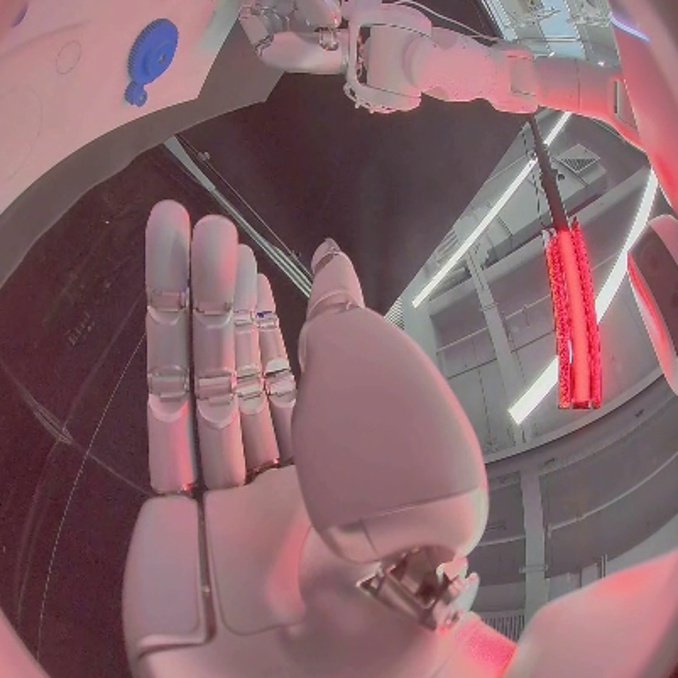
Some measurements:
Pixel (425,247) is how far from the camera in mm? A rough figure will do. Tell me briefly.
The photo places pixel (425,247) at a depth of 1138 mm.
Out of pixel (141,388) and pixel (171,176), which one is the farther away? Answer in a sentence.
Out of pixel (141,388) and pixel (171,176), the one further from the camera is pixel (171,176).
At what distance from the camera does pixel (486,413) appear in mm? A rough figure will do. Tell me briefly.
Measured from the camera, pixel (486,413) is 2138 mm away.
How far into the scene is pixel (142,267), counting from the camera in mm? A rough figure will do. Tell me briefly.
The camera depth at pixel (142,267) is 527 mm.
